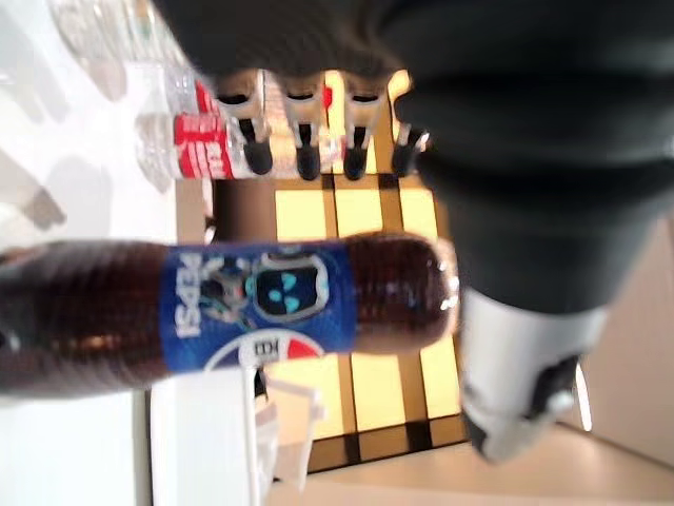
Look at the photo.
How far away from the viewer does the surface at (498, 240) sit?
6.5 centimetres
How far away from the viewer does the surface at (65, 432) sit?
16.0 centimetres
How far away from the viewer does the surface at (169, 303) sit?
11.0 centimetres
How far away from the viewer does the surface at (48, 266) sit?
11.0 centimetres
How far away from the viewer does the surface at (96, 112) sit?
20.7 centimetres
